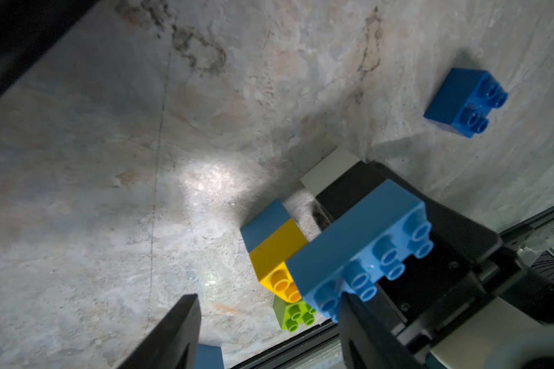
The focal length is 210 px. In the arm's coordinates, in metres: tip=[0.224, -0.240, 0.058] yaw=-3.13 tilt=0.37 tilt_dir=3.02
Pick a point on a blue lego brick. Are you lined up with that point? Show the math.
Blue lego brick: at (470, 93)
Where the gripper would land: (254, 266)
Error right in the picture: about 0.142 m
Error up in the picture: about 0.071 m
Picture right, in the arm's axes = (cos(yaw), sin(yaw)) = (cos(-3.13), sin(-3.13)) = (-1.000, -0.012)
Picture up, in the arm's axes = (-sin(yaw), cos(yaw)) = (0.012, -1.000)
Move = error right * picture right + error up * picture up = 0.142 * (-1.000, -0.012) + 0.071 * (0.012, -1.000) = (-0.141, -0.073) m
Goal = tip + move = (0.224, -0.240) + (-0.141, -0.073) = (0.083, -0.313) m
Length of the move = sqrt((-0.141)^2 + (-0.073)^2) = 0.159 m
Lined up (within 0.02 m)? 0.159 >= 0.02, so no
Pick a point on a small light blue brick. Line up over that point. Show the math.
Small light blue brick: at (274, 215)
Where the gripper would land: (254, 266)
Error right in the picture: about 0.019 m
Error up in the picture: about 0.012 m
Picture right, in the arm's axes = (cos(yaw), sin(yaw)) = (cos(-3.13), sin(-3.13)) = (-1.000, -0.012)
Picture up, in the arm's axes = (-sin(yaw), cos(yaw)) = (0.012, -1.000)
Move = error right * picture right + error up * picture up = 0.019 * (-1.000, -0.012) + 0.012 * (0.012, -1.000) = (-0.019, -0.012) m
Goal = tip + move = (0.224, -0.240) + (-0.019, -0.012) = (0.205, -0.252) m
Length of the move = sqrt((-0.019)^2 + (-0.012)^2) = 0.022 m
Already lined up (within 0.02 m)? 0.022 >= 0.02, so no
